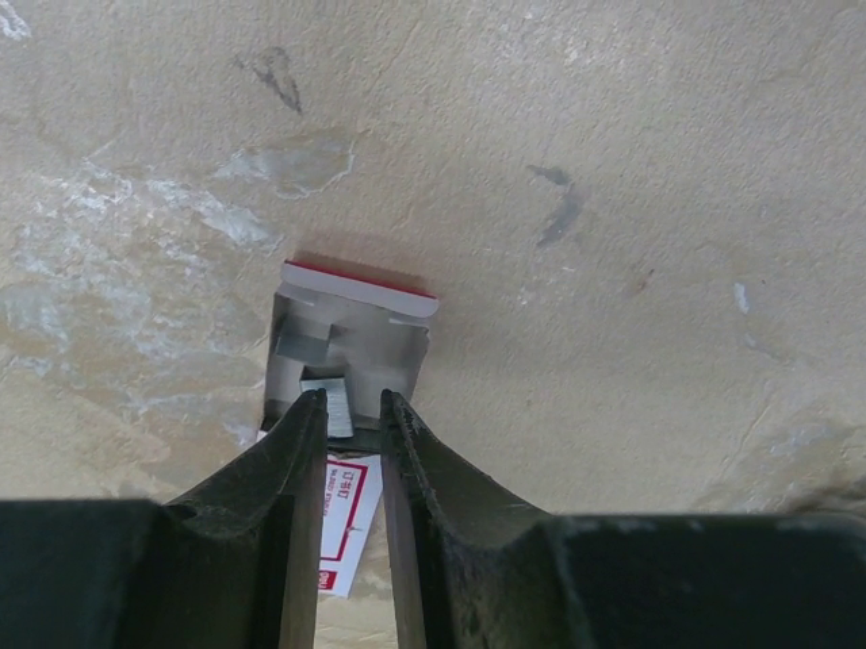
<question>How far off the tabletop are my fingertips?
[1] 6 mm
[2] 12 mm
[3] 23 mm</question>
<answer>3</answer>
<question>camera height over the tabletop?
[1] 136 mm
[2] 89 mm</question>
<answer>1</answer>
